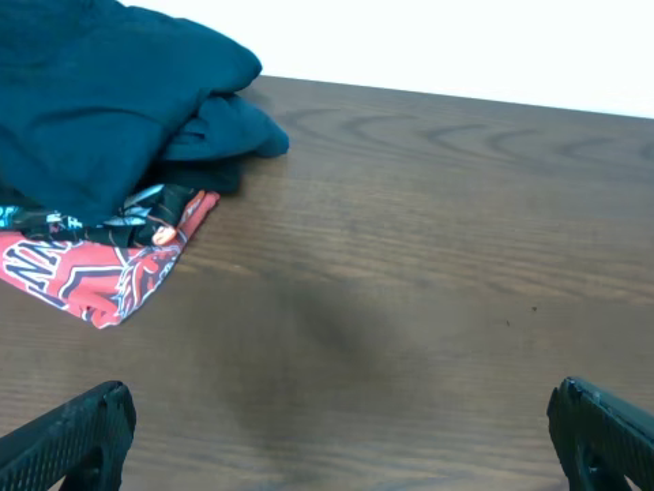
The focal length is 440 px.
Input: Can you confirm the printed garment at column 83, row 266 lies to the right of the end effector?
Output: nope
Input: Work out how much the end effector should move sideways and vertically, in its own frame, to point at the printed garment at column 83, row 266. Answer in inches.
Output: 9 inches to the left and 5 inches down
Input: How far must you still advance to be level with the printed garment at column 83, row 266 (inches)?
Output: 11 inches
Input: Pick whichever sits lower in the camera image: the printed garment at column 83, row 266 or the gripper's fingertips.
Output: the gripper's fingertips
